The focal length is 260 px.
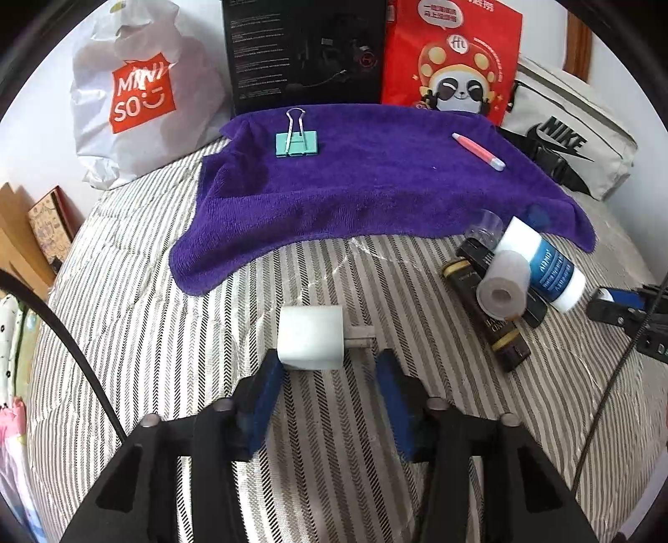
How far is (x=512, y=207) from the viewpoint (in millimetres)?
155

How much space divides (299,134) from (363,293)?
18.7 centimetres

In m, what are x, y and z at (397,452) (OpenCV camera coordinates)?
(0.031, 0.075, 0.099)

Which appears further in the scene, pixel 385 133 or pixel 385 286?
pixel 385 133

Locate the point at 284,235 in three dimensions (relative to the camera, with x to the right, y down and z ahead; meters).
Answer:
(-0.029, -0.035, 0.160)

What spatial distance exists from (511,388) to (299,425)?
118 millimetres

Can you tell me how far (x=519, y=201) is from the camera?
0.153 metres

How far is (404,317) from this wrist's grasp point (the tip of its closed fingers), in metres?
0.047

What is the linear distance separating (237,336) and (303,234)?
77 millimetres

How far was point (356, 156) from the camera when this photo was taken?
235 millimetres

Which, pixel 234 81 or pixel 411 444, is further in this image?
pixel 234 81

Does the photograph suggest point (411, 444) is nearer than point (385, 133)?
Yes

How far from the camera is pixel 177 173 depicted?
9.70 inches

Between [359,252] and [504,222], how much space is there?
0.123 meters

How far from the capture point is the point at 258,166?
0.214 meters

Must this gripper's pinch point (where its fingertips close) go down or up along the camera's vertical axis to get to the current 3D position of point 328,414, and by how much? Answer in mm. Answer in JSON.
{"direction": "down", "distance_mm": 24}

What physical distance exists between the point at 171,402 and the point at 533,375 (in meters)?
0.210

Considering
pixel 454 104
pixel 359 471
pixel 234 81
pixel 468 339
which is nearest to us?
pixel 359 471

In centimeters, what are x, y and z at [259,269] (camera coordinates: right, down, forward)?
(-4.6, -1.3, 16.0)

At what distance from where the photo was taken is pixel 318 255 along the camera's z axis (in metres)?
0.165

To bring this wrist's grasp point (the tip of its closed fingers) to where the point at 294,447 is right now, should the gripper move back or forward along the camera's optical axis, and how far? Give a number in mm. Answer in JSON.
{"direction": "back", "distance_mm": 29}

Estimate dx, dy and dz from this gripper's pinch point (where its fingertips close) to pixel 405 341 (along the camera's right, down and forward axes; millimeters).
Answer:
(40, -7, 1)

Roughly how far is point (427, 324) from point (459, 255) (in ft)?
0.203

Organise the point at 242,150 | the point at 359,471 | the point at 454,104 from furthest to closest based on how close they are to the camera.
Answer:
the point at 454,104 → the point at 242,150 → the point at 359,471

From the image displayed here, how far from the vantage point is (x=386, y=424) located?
0.352 feet

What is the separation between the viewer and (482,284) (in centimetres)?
12.1

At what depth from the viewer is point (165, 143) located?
0.758 feet
